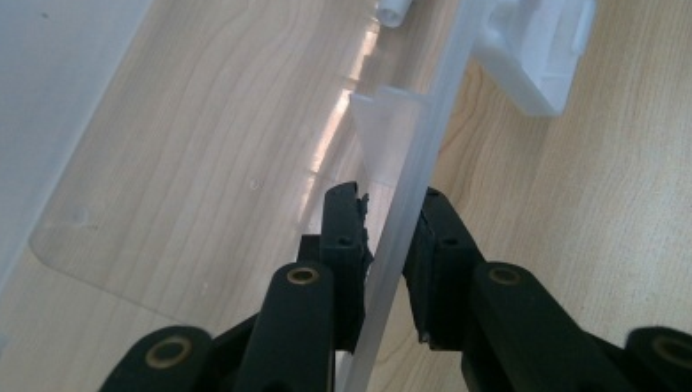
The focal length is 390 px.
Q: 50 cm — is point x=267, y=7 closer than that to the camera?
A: Yep
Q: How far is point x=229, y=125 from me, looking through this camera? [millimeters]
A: It's 195 mm away.
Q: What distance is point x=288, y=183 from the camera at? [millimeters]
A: Approximately 188 mm.
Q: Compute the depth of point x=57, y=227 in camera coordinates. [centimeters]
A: It's about 19 cm away.
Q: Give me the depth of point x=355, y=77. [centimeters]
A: About 19 cm.
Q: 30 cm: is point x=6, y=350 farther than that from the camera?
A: Nope
